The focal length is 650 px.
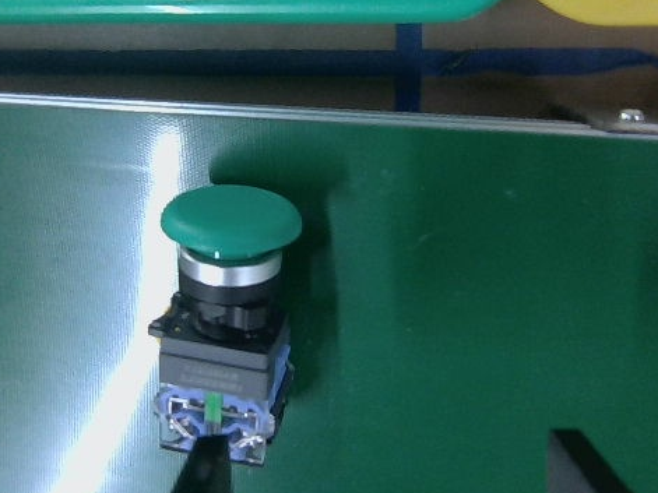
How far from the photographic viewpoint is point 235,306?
17.4 centimetres

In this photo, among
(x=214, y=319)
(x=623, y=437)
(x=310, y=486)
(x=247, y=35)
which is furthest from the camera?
(x=247, y=35)

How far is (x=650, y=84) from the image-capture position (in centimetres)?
23.4

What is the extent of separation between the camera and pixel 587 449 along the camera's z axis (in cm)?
13.7

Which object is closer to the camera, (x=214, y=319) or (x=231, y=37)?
(x=214, y=319)

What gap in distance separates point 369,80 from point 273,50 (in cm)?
3.9

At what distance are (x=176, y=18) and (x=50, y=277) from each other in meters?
0.097

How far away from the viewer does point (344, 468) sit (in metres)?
0.220

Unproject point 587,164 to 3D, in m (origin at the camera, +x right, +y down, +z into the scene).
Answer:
(0.071, -0.023, 0.178)

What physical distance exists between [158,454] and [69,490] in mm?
40

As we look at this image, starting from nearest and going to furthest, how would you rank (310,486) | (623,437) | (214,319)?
(214,319), (623,437), (310,486)

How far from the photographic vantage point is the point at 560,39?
23.3cm

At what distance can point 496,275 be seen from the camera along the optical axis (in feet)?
0.629

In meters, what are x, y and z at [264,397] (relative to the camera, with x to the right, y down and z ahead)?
(-0.017, 0.041, 0.177)

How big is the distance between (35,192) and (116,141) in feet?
0.109

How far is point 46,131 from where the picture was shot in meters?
0.198

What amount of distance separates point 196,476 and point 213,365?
0.153ft

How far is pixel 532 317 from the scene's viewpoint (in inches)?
7.65

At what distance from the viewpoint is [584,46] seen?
23.3cm

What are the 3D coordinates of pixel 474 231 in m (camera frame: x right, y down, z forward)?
(0.042, -0.004, 0.188)

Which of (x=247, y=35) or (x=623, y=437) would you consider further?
(x=247, y=35)

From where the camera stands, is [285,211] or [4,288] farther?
[4,288]

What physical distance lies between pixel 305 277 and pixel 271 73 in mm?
94
